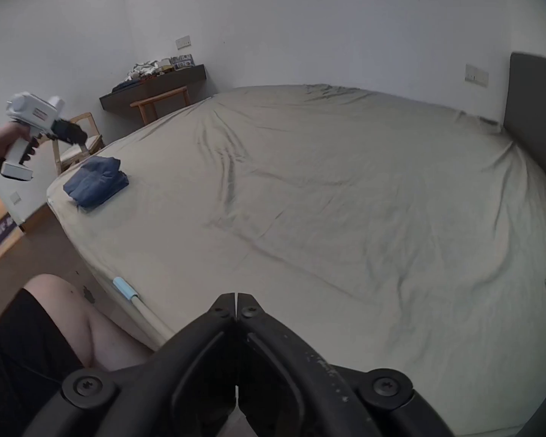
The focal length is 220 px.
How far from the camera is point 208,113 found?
0.97 m

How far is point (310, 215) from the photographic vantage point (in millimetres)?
387

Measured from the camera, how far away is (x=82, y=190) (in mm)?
427

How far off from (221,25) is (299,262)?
1737mm

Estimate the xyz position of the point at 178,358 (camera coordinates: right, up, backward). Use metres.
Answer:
(-0.029, -0.047, -0.057)

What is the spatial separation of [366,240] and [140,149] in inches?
31.04

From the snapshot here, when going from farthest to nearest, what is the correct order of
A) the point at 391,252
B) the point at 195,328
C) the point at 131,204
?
the point at 131,204, the point at 391,252, the point at 195,328

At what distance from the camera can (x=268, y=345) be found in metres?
0.07

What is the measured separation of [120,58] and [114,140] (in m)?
0.89

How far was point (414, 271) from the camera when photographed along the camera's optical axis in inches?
11.41

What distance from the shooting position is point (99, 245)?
331mm

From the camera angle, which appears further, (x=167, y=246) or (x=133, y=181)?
(x=133, y=181)

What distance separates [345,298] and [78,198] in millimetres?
647

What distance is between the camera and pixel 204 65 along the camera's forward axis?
1.41 m

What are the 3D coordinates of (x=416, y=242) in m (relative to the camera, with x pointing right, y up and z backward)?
(0.256, -0.046, -0.333)

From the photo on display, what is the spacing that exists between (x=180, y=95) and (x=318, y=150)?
1276mm

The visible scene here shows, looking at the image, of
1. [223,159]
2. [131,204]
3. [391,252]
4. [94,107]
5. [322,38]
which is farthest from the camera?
[94,107]

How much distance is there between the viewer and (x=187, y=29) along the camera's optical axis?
1.21 m

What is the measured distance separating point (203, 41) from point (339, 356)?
196.4 cm

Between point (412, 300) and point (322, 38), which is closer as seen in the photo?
point (412, 300)

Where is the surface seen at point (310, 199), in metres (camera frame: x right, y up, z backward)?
(0.074, 0.038, -0.425)

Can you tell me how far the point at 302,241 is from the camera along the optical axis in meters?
0.34

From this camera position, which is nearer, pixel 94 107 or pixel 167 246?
pixel 167 246
